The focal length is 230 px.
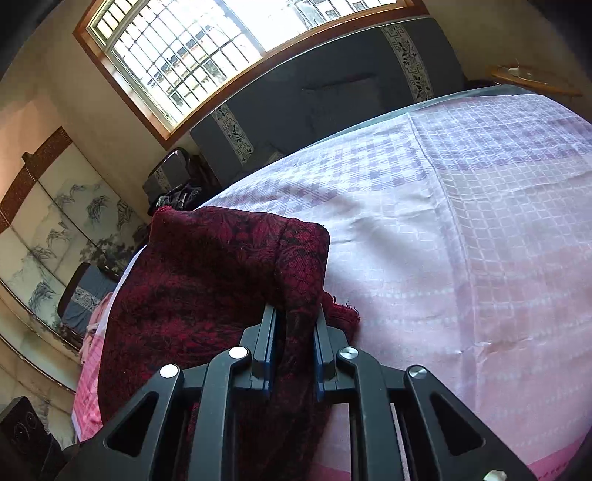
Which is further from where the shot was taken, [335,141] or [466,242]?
[335,141]

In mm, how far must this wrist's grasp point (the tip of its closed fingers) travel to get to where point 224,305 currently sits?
43

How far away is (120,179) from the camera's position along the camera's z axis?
1.59 m

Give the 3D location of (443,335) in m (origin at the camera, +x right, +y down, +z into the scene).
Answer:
(0.086, 0.048, 0.105)

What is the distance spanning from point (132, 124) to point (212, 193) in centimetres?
106.0

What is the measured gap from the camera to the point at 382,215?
191mm

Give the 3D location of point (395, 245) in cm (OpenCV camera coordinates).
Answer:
(7.8, -0.5, 16.4)

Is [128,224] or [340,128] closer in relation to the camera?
[340,128]

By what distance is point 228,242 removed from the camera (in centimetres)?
13.4

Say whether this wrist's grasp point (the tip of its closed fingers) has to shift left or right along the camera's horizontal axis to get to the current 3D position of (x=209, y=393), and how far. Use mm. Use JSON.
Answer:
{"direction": "left", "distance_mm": 27}

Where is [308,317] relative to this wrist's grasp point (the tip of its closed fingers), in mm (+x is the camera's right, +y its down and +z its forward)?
(5, -8, -34)

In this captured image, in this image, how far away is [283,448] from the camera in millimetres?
83

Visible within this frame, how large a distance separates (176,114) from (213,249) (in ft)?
6.34

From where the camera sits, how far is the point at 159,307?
0.468 feet

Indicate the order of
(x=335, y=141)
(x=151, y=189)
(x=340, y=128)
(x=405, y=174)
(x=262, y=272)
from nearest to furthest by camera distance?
(x=262, y=272)
(x=405, y=174)
(x=335, y=141)
(x=340, y=128)
(x=151, y=189)

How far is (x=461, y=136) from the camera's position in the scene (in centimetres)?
19.1

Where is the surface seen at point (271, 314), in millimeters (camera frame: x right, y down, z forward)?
(-11, 28, 100)

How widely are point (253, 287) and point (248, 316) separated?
19 millimetres

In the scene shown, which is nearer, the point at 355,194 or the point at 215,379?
the point at 215,379

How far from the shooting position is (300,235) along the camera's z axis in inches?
4.87

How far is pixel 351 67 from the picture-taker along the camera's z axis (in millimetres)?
762

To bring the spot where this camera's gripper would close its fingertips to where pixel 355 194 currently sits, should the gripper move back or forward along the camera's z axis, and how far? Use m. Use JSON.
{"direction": "forward", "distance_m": 0.099}

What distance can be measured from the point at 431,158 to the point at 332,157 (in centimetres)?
15.7

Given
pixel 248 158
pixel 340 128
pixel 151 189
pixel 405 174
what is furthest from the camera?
pixel 151 189

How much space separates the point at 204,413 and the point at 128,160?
2.18 metres

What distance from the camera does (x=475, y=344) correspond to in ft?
0.29

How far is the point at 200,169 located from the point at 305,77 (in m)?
0.94
